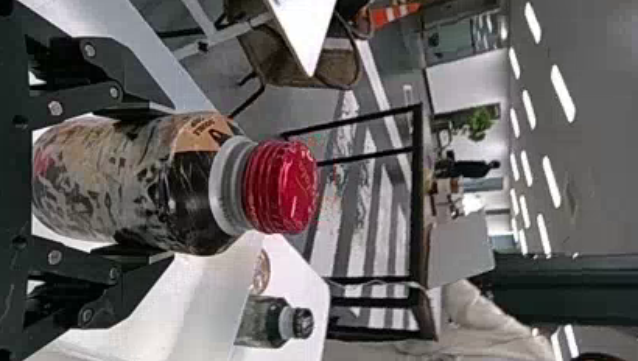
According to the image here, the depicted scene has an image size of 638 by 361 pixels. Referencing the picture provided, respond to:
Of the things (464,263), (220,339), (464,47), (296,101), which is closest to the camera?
(220,339)

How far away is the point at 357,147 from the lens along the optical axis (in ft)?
12.671

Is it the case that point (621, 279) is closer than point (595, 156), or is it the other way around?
point (621, 279)

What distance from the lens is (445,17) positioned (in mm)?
9016

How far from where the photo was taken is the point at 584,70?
15.187ft

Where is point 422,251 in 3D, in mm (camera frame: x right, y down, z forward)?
(401, 276, 1310)

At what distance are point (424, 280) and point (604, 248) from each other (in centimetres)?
469.7

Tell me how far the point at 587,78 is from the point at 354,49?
4.594 meters

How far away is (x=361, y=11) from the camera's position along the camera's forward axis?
190.6cm

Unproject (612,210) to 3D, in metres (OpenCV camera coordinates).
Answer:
(3.594, 0.373, 4.136)

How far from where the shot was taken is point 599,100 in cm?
430.1

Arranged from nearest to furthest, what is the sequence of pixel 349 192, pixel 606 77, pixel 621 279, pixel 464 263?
1. pixel 464 263
2. pixel 621 279
3. pixel 349 192
4. pixel 606 77

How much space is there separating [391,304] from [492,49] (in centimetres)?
959.9

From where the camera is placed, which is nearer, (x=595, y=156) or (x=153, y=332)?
(x=153, y=332)

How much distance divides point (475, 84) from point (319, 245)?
27.305ft

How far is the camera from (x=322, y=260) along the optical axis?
2674 mm

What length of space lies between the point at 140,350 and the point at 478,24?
10.386m

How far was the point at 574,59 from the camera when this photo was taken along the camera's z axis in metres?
4.895

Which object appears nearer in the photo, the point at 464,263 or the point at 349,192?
the point at 464,263

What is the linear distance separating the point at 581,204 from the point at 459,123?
4.465 metres

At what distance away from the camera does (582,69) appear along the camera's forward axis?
466.4cm

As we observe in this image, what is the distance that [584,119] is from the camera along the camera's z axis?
481.1cm

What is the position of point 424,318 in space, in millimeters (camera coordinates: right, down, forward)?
(369, 487, 1185)
